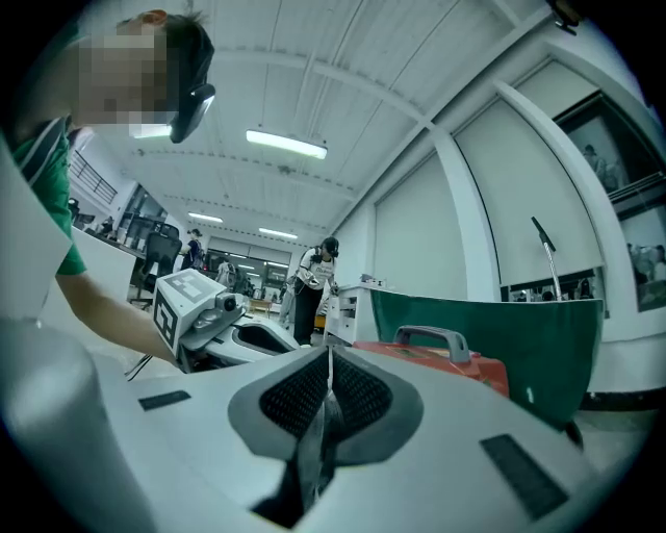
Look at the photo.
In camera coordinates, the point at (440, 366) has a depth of 14.0 centimetres.
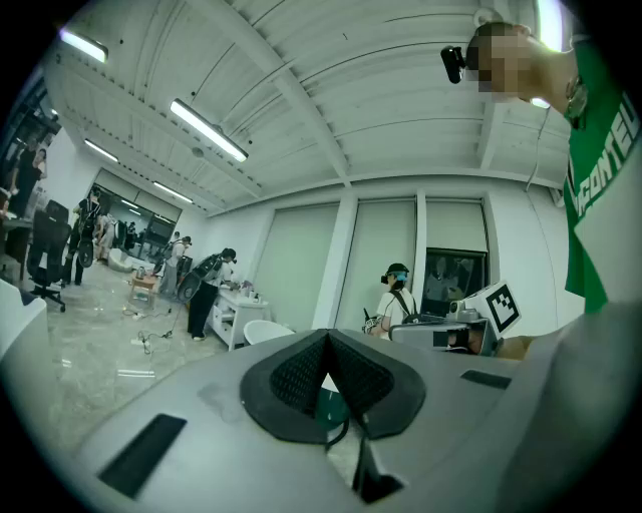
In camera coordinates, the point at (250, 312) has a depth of 192.8 centimetres.
